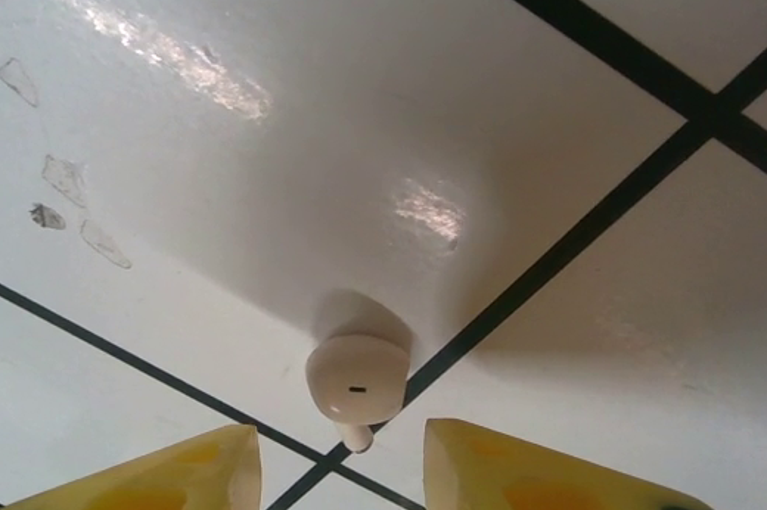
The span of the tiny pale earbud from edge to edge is 17 mm.
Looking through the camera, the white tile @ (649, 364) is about 95 mm away.
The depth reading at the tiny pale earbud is 96 mm.
